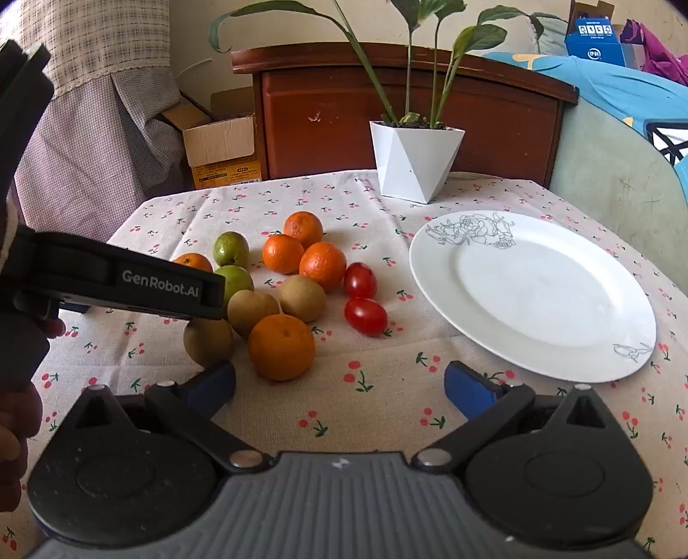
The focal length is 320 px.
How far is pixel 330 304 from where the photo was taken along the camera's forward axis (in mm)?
194

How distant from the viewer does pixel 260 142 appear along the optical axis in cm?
36.9

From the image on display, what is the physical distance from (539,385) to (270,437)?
13.5cm

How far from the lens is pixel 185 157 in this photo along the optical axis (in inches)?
18.90

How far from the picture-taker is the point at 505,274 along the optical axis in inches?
8.34

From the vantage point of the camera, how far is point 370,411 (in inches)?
5.36

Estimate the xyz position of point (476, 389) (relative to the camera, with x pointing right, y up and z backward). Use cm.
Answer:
(4.8, -3.5, -10.1)

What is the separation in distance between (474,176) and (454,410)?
37.3 cm

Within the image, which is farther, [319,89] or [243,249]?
[319,89]

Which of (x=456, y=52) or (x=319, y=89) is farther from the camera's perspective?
(x=319, y=89)

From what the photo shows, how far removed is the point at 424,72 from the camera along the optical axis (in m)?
0.32

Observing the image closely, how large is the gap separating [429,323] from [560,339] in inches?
3.29

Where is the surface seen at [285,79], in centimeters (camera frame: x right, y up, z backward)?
(-6.3, 24.5, -31.3)

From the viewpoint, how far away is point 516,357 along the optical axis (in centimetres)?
13.8

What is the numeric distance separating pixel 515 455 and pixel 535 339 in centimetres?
12.9

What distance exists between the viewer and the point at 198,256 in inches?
7.80

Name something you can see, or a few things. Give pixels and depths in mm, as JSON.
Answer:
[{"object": "potted plant", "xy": [416, 159], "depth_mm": 300}, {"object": "wooden cabinet", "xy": [326, 118], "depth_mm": 351}]
